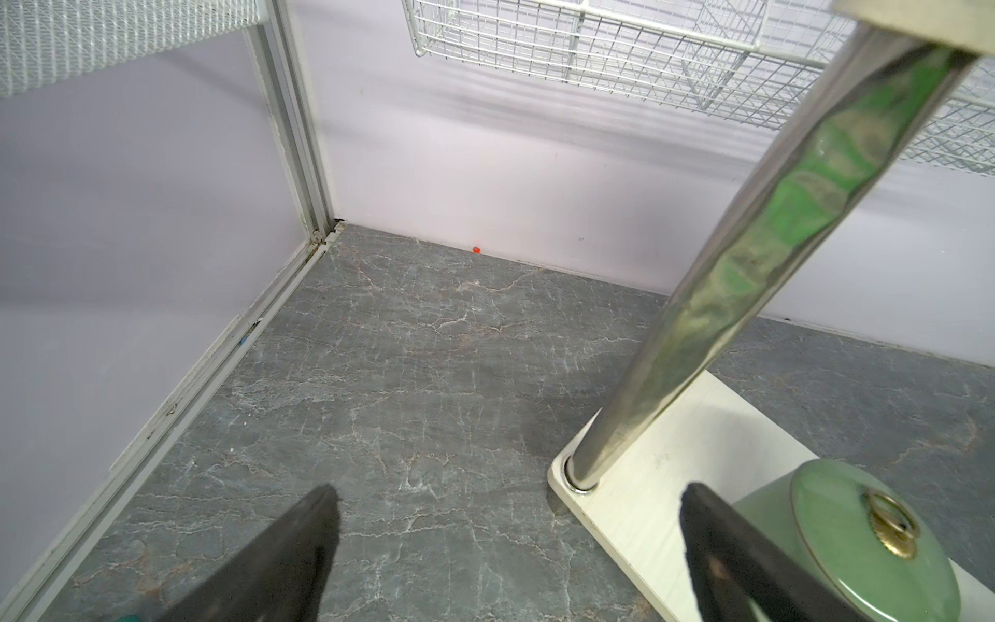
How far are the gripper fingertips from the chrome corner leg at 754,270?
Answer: 110 mm
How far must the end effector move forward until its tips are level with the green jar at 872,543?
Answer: 45 mm
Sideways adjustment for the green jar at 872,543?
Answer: right by 190 mm
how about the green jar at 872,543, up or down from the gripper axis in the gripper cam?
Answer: down
